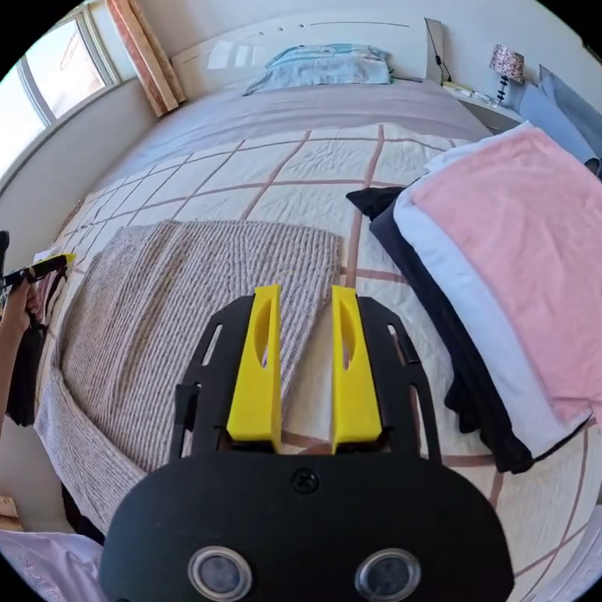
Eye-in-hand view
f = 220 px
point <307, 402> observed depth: 191 millimetres
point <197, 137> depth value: 626 millimetres
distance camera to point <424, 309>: 209 millimetres
